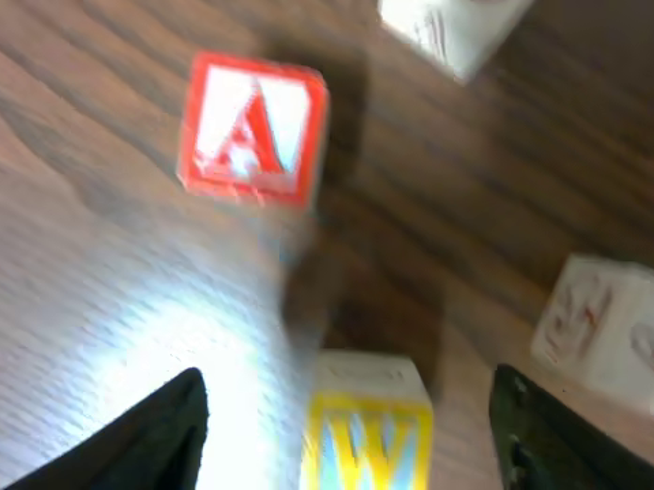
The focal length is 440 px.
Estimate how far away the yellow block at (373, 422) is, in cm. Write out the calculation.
Physical size ≈ 3.0 cm
Edges: (307, 418), (432, 427)
Size in the image = sqrt((432 - 307)^2 + (427 - 418)^2) = 125 px
Distance from the camera = focal length * physical size / size in the image = 440 * 3.0 / 125 = 10.6 cm
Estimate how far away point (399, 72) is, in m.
0.13
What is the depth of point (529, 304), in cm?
13.2
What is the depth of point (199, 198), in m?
0.13
